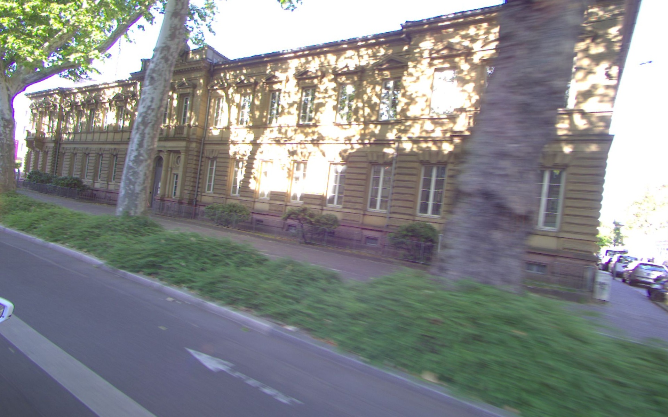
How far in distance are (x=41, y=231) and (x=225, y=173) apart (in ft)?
44.9

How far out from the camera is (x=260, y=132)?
21.1 m

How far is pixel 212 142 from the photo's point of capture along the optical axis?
908 inches

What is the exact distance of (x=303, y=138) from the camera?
19382mm

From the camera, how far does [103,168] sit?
30.5m

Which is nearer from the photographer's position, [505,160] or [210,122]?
[505,160]

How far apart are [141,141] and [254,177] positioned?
11559 millimetres

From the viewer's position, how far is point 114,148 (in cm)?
2963

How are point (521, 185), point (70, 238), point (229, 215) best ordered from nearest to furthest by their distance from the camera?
point (521, 185)
point (70, 238)
point (229, 215)

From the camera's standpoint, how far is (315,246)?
1434cm

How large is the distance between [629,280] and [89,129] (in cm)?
4444

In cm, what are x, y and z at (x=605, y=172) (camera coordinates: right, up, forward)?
(943, 151, 1198)

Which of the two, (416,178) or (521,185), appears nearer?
(521,185)

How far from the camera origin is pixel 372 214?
17003mm

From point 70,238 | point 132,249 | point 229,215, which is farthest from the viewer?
point 229,215

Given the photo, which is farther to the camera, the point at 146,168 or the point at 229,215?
the point at 229,215

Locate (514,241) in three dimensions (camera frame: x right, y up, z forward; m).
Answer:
(2.26, -0.29, 4.34)

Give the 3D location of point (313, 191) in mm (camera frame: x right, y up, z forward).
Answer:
(-1165, 1363, 18686)

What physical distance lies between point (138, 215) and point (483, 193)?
895 centimetres

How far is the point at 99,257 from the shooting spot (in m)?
7.05

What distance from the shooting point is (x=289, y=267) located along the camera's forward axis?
5928 mm

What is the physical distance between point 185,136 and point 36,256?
18.1 meters

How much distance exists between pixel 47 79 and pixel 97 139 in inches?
749
